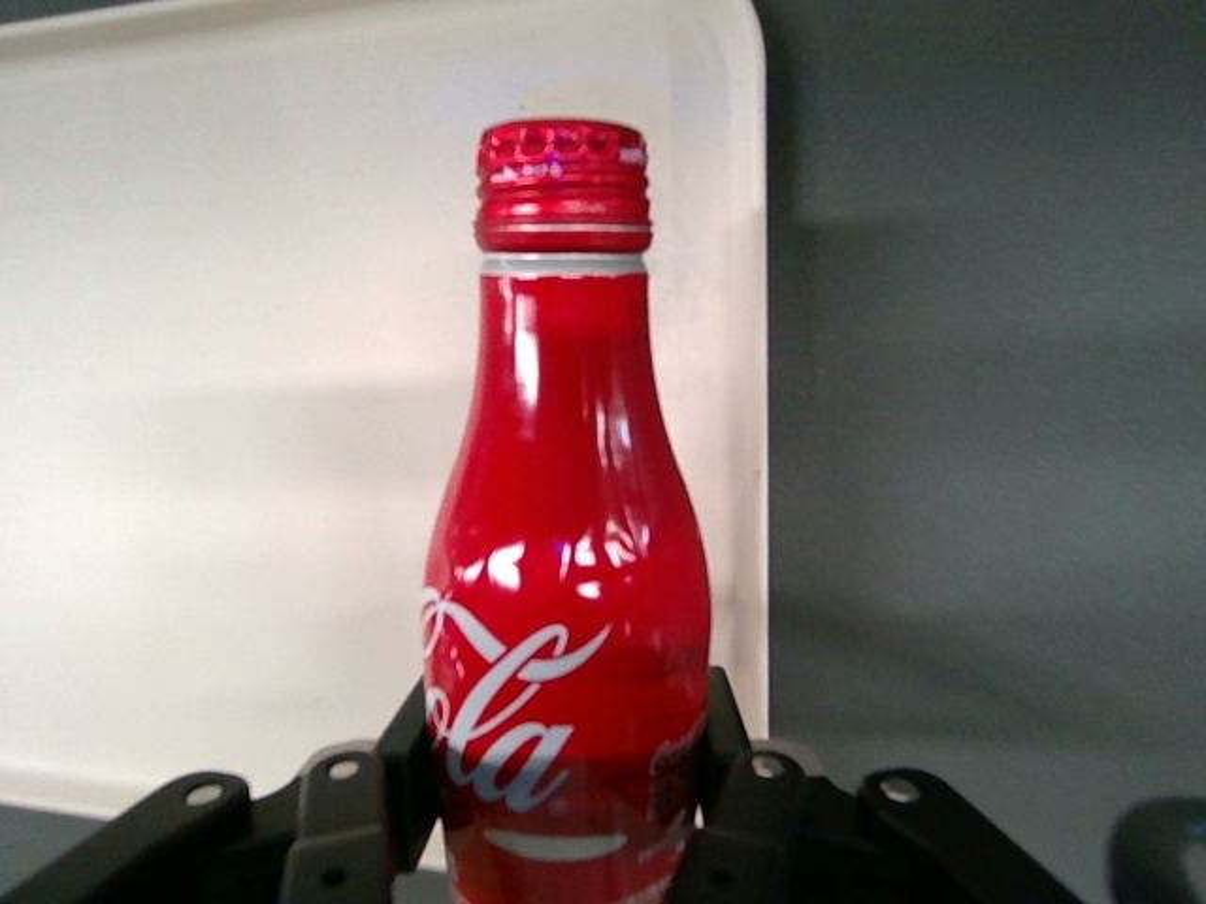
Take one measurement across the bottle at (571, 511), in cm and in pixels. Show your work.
Physical span ~ 3.7 cm
Edge pixels: (440, 511), (692, 511)
Span in the image = 692 - 440 = 252 px
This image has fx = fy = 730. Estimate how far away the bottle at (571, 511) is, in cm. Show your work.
Depth = focal length * physical span / span in the image = 730 * 3.7 / 252 = 10.7 cm
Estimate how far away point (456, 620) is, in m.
0.10
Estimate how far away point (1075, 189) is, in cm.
17.0
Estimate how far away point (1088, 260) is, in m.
0.17
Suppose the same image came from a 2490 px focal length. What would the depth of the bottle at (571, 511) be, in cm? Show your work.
Depth = focal length * physical span / span in the image = 2490 * 3.7 / 252 = 36.6 cm
